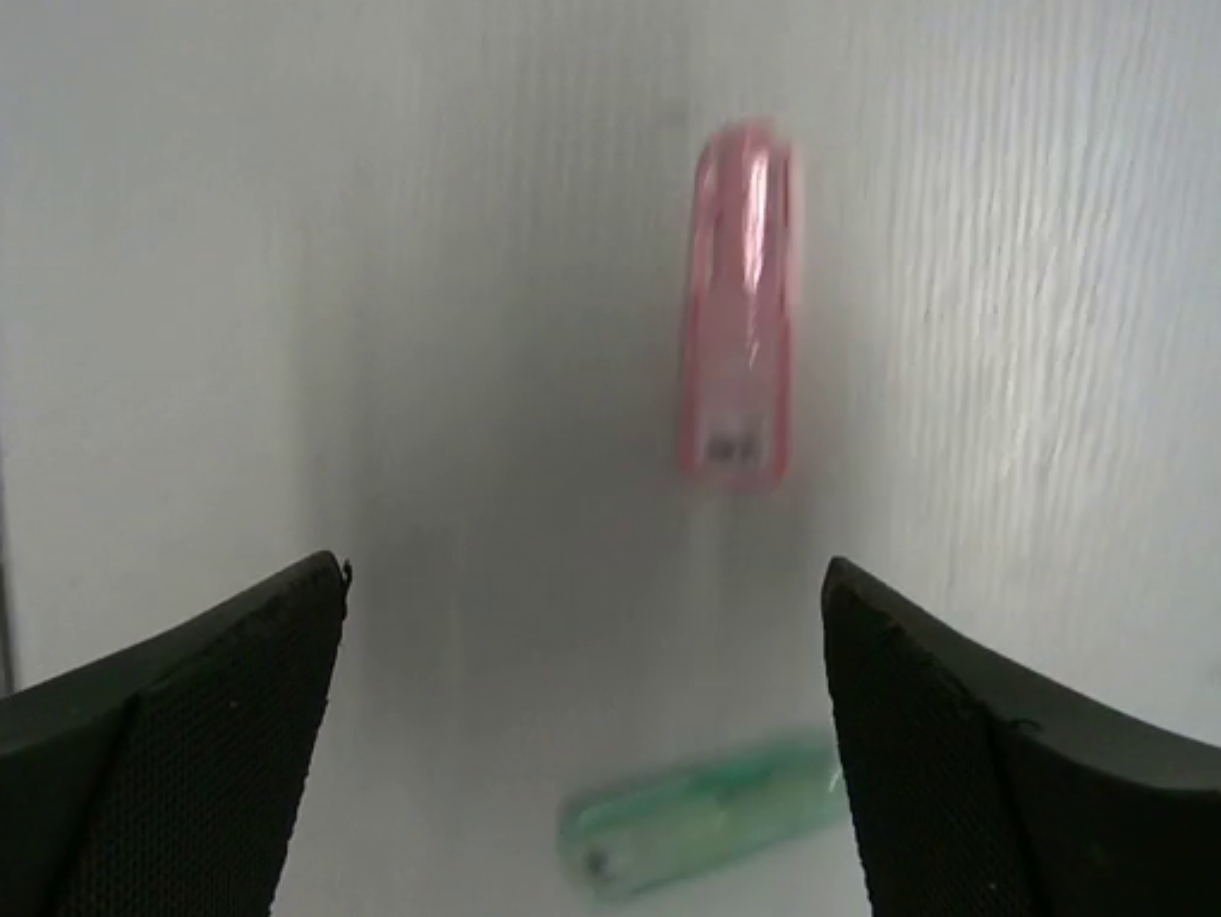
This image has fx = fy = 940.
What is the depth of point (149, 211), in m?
0.258
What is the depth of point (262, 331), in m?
0.257
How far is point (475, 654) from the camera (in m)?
0.261
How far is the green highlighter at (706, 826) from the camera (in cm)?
24.6
